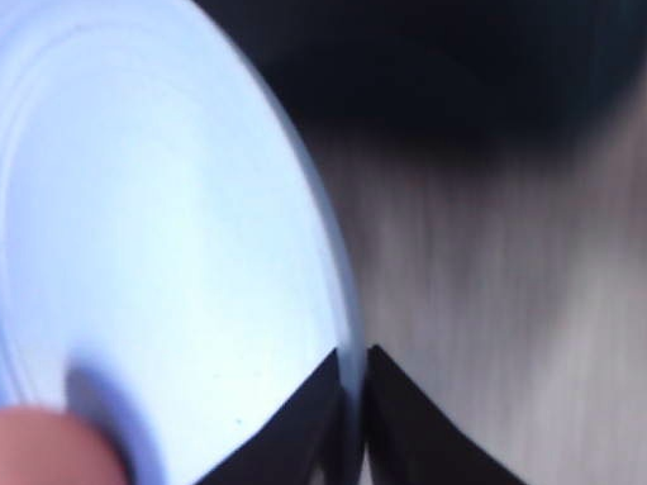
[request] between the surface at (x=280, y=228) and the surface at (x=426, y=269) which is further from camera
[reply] The surface at (x=426, y=269).
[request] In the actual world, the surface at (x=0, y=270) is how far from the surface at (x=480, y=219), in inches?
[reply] Approx. 6.2 inches.
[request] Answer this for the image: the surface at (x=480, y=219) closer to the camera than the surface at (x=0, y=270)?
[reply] Yep.
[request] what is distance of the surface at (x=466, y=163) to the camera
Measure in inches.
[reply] Approx. 6.4 inches.
